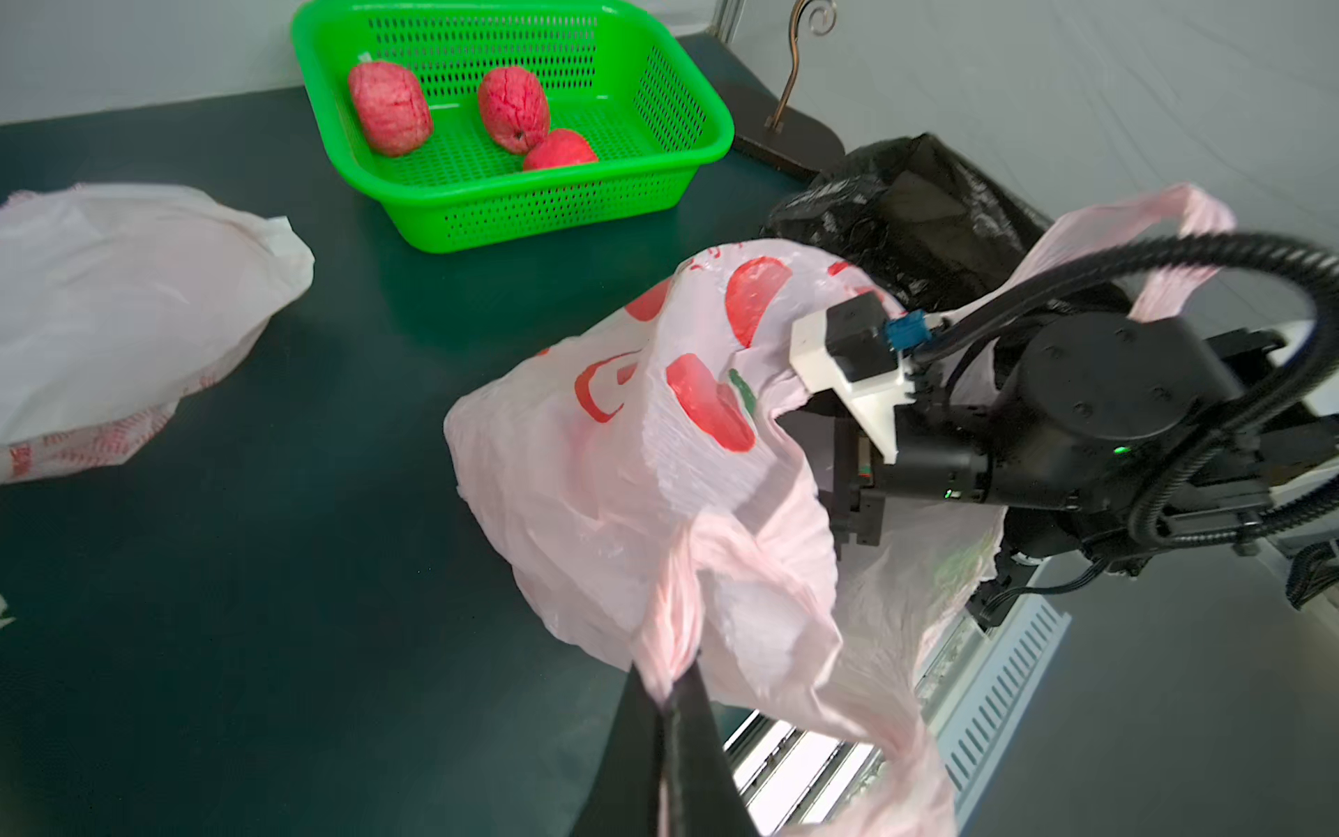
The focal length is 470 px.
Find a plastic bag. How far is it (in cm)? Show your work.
Position in the image: (146, 280)
Endpoints: (156, 185), (156, 432)
Apparent size = 432 - 185 = 247 px
True size ≈ 15.3 cm
Distance from the camera = focal length × true size / apparent size = 470 × 15.3 / 247 = 29.1 cm
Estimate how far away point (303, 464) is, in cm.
33.6
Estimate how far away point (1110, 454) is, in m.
0.20
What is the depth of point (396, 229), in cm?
44.4
